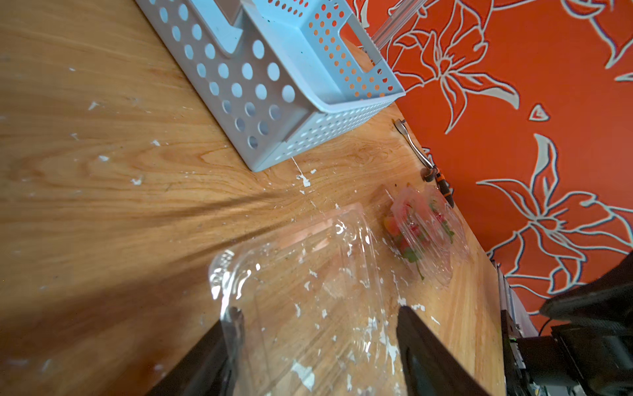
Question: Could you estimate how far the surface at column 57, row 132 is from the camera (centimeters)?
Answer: 10.6

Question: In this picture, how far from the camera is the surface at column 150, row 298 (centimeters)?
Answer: 10.2

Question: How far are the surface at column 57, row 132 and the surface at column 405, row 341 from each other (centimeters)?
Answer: 17.7

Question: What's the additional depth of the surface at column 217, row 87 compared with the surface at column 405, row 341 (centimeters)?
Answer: 8.0

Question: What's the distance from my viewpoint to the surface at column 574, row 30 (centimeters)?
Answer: 48.7

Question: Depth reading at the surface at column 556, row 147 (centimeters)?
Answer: 53.1

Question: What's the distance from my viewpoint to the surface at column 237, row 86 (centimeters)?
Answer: 15.2

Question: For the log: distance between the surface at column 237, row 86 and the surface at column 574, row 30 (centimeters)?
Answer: 75.2

